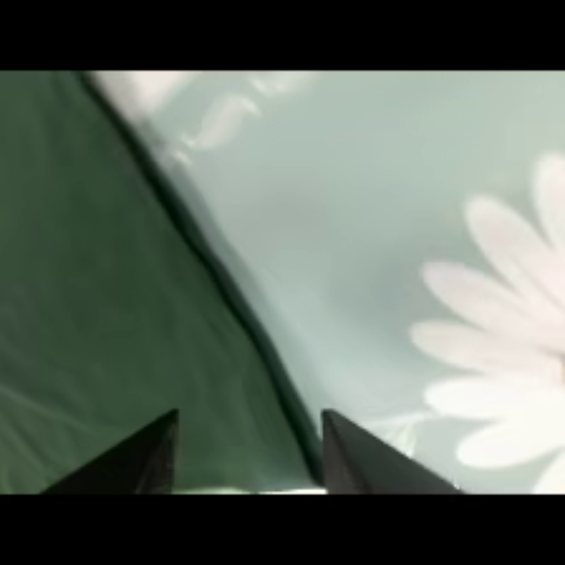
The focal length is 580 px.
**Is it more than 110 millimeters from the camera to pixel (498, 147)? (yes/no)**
Yes.

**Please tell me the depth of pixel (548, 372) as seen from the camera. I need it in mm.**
Approx. 165 millimeters.

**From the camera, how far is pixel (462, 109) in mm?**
Approx. 150 millimeters.

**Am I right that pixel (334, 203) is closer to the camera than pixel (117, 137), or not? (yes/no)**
Yes.

